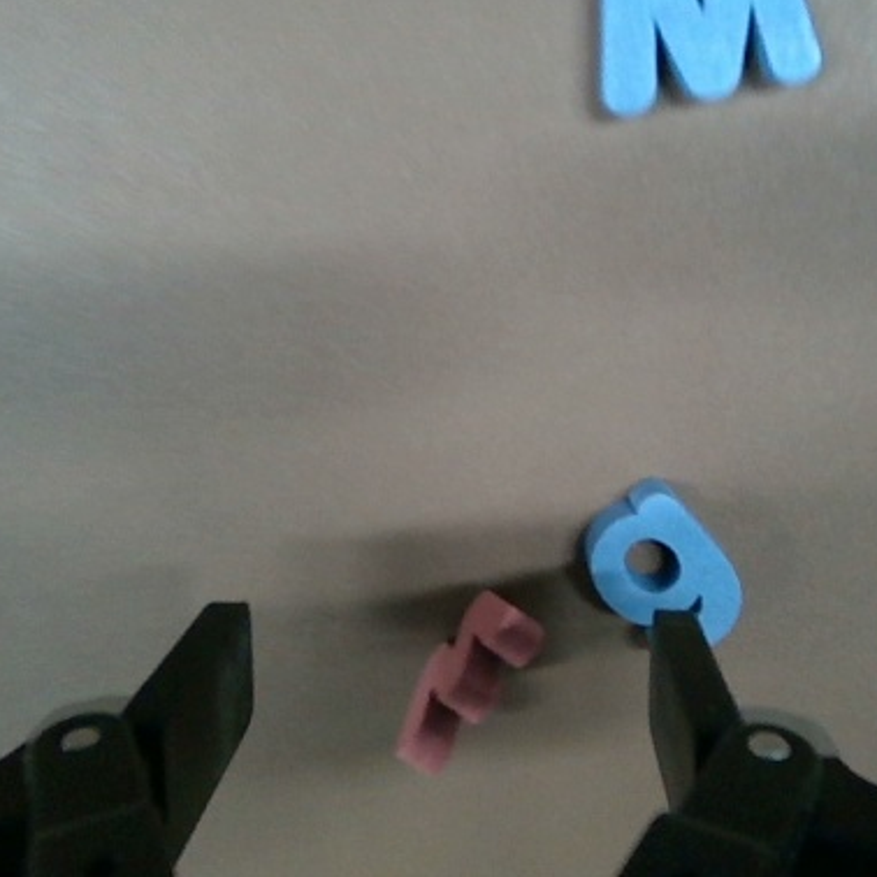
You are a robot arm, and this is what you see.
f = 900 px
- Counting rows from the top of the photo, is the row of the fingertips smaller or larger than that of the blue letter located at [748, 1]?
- larger
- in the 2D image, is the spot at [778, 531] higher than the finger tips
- yes
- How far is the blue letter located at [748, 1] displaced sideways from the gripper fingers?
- right by 2 inches
